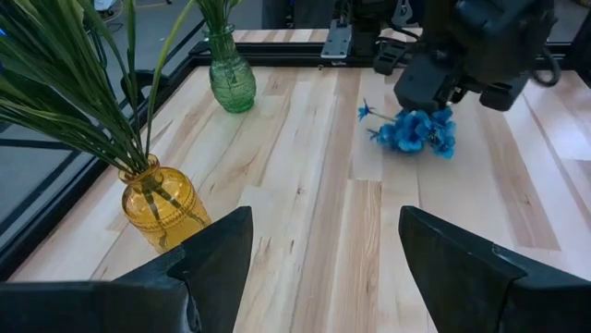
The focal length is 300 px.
**Stretching a string straight from the camera to each, which of the green vase at (233,81) or the yellow vase at (162,206) needs more string?**
the green vase

**Which side of the yellow vase at (162,206) is its near side to the gripper, right or left, as the camera sees it?**
right

